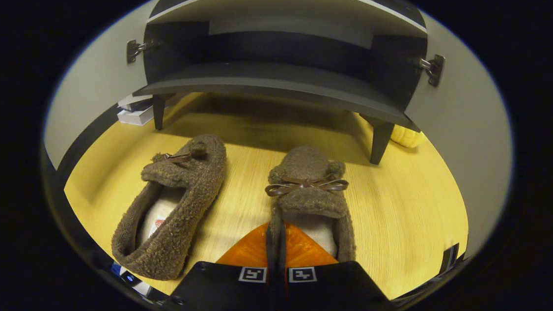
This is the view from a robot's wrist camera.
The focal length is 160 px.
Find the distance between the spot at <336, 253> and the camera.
about 11.8 cm

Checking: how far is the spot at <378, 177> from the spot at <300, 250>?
about 21.7 cm

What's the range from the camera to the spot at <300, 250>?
about 9.0 cm

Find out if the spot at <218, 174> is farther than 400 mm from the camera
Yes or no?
no

